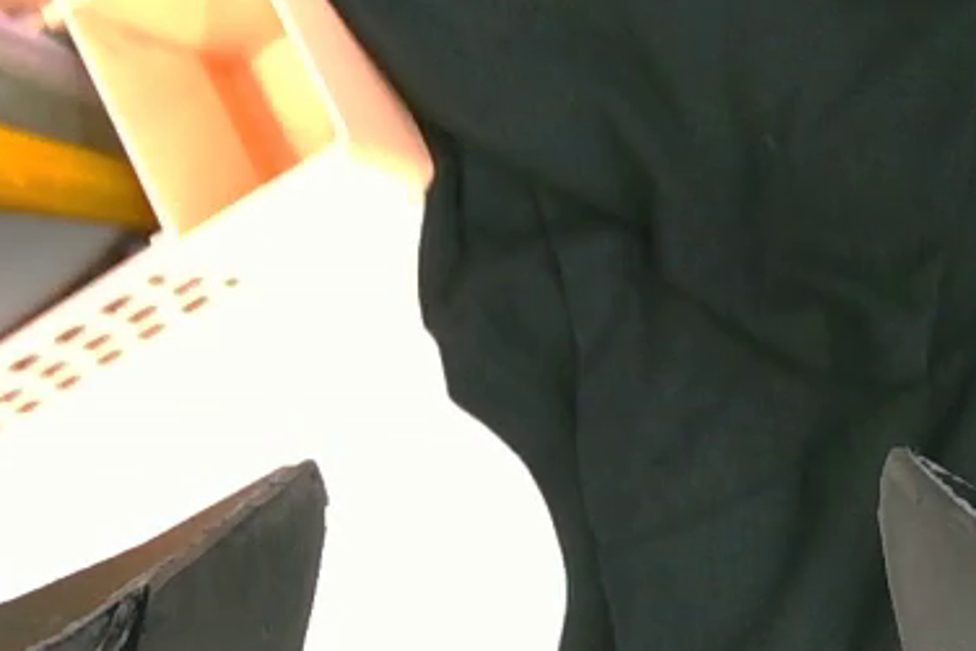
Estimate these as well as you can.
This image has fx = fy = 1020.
Approach-axis distance from fingertips to the black cloth located at (966, 123), please.
=> That'd be 17.3 centimetres.
how far left-right is the black cloth located at (966, 123) relative to the hand
=> Approximately 11.2 centimetres to the right.
